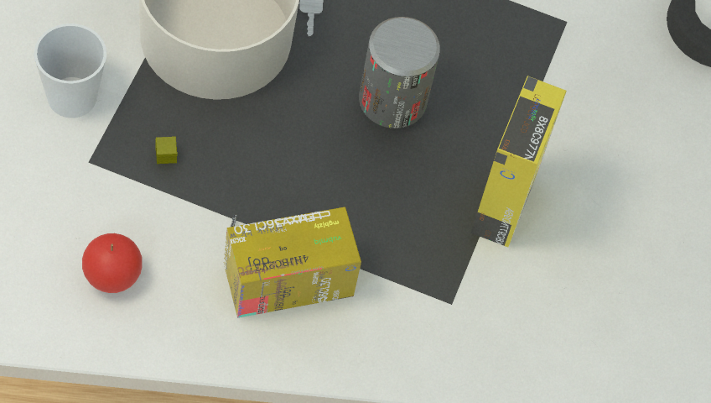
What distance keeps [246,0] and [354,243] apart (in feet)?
1.19

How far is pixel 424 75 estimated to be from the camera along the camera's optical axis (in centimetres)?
206.5

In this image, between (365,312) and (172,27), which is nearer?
(365,312)

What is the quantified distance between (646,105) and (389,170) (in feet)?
0.99

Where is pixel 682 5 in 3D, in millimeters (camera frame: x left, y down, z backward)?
(-363, -217, -2226)

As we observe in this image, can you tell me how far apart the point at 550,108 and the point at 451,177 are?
0.613 ft

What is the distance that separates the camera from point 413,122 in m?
2.15

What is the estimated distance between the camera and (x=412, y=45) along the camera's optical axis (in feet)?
6.79

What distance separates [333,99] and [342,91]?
0.047 ft

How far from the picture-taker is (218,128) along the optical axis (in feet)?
6.97

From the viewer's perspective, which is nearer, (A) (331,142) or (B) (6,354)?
(B) (6,354)

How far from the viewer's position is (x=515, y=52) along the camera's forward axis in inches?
87.12

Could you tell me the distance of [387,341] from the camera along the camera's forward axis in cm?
202.2

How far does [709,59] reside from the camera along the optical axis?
2215 millimetres

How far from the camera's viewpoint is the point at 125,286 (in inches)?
78.35

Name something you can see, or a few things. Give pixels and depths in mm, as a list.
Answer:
- block (166, 149): 2081 mm
- cup (70, 68): 2122 mm

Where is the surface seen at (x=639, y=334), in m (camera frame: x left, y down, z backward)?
(-0.291, 0.136, -2.055)
